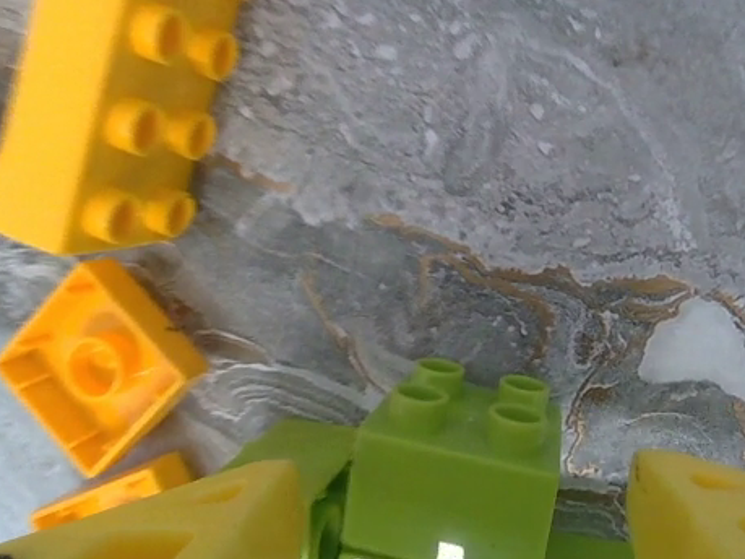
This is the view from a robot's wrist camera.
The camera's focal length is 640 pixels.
How broad is the small orange lego at (101,364)?
Answer:
About 33 millimeters.
Which is nearer to us in this shot, the small orange lego at (101,364) or the lime green plastic brick at (458,459)?
Answer:
The lime green plastic brick.
